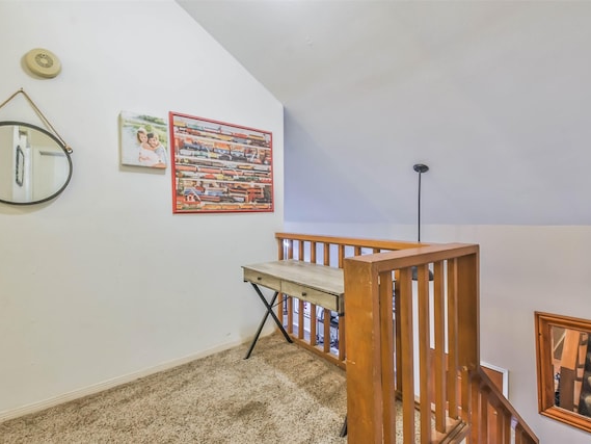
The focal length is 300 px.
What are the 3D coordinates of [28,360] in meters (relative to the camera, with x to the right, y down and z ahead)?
(-1.45, 0.75, 1.62)

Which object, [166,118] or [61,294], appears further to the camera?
[166,118]

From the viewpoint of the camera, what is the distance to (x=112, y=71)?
5.97 feet

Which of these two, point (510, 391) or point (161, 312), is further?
point (510, 391)

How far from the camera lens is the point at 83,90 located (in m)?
1.73

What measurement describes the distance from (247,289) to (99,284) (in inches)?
40.1

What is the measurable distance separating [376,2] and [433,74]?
53cm

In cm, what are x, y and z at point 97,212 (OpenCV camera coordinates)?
(-119, -6, 179)

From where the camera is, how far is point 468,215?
271 cm

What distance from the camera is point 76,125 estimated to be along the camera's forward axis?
5.63ft

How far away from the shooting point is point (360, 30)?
1769mm

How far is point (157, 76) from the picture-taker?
1.98 metres

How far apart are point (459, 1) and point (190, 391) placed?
2566mm

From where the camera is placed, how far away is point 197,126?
2.12 meters

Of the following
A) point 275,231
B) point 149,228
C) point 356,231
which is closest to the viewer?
point 149,228

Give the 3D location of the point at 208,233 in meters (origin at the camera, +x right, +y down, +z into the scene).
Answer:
(-0.65, 0.09, 2.22)

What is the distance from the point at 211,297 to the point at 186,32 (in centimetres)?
191

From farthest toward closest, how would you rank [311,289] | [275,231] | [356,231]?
[356,231]
[275,231]
[311,289]

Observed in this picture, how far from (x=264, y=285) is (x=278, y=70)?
1.61 metres

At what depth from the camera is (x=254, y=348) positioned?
7.62 feet

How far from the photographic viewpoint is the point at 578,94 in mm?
1539

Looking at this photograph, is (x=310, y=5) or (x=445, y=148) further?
(x=445, y=148)

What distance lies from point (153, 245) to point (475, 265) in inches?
74.4
